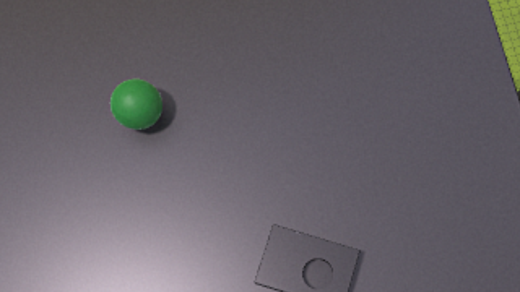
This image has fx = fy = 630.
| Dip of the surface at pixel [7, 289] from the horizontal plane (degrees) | 0 |
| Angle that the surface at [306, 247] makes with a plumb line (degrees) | 90 |
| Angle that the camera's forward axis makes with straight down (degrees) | 18 |
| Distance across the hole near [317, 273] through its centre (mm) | 23 |
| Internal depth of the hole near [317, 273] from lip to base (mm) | 8 |
